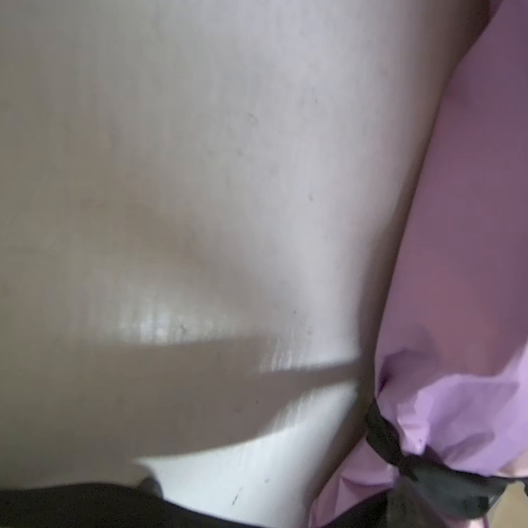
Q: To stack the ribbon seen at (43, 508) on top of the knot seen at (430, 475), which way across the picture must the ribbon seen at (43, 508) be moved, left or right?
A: right
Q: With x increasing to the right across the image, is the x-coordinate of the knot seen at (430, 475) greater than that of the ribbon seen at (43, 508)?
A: yes
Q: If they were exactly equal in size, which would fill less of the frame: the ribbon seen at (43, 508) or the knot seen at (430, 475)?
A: the knot
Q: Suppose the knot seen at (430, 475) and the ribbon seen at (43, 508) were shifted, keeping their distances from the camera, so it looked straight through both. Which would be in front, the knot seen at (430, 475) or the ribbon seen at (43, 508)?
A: the ribbon
